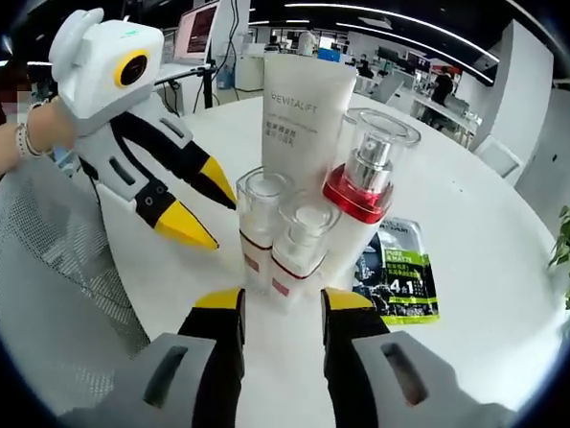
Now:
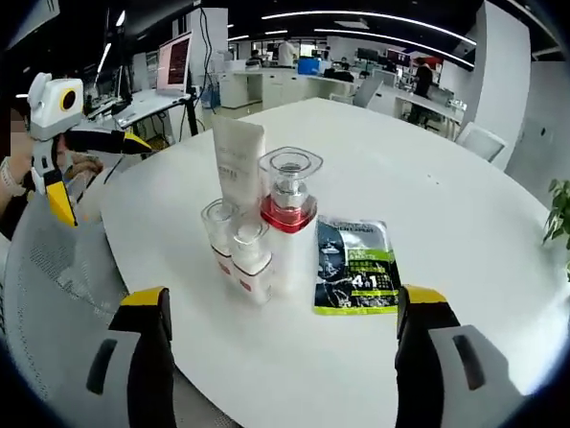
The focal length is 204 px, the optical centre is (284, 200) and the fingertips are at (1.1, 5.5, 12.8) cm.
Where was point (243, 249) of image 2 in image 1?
[300, 241]
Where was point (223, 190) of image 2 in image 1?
[267, 156]
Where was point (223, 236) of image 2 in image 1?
[265, 220]
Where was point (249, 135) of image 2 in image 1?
[329, 79]
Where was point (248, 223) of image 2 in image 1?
[310, 204]
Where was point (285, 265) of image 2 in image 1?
[335, 263]
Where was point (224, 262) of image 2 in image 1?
[254, 255]
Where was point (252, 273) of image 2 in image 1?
[302, 276]
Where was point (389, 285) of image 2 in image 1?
[424, 292]
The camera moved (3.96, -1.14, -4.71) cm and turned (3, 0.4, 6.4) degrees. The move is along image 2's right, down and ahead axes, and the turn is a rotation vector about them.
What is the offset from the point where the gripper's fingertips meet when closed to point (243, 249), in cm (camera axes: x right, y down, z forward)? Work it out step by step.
Same point in image 1: (300, 241)
Lens distortion: small
Without the rotation = (300, 241) rotated by (-3, -0.4, -6.4) degrees = (304, 250)
Shift in x = 304 - 243 = 61 px
Pixels from centre = 304 - 284 = 20 px
Depth = (focal length × move right - pixels from centre × move ahead) / shift = (204 × 3.96 - 20 × (-4.71)) / 61 = (807.84 - (-94.2)) / 61 = 902.04 / 61 = 14.8 cm
Right of the camera = (x - centre x) × depth / focal length = (243 - 284) × 14.8 / 204 = -3.0 cm
Down from the camera = (y - centre y) × depth / focal length = (249 - 200) × 14.8 / 204 = 3.6 cm
From the fingertips = (right, down, depth) - fingertips = (-3.0, 3.6, 14.8) - (1.1, 5.5, 12.8) = (-4.1, -1.9, 2.0) cm
Would closing now pinch that exact spot? no
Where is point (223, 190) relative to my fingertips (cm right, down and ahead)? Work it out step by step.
Same point in image 1: (267, 156)
Lens distortion: small
Without the rotation = (267, 156) rotated by (-3, -0.4, -6.4) degrees = (262, 169)
Shift in x = 262 - 223 = 39 px
Pixels from centre = 262 - 284 = -22 px
Depth = (focal length × move right - pixels from centre × move ahead) / shift = (204 × 3.96 - (-22) × (-4.71)) / 39 = (807.84 - 103.62) / 39 = 704.22 / 39 = 18.1 cm
Right of the camera ≈ -5.6 cm
Down from the camera ≈ -0.9 cm
From the fingertips = (right, down, depth) - fingertips = (-5.6, -0.9, 18.1) - (1.1, 5.5, 12.8) = (-6.7, -6.4, 5.3) cm
Would closing now pinch that exact spot? no
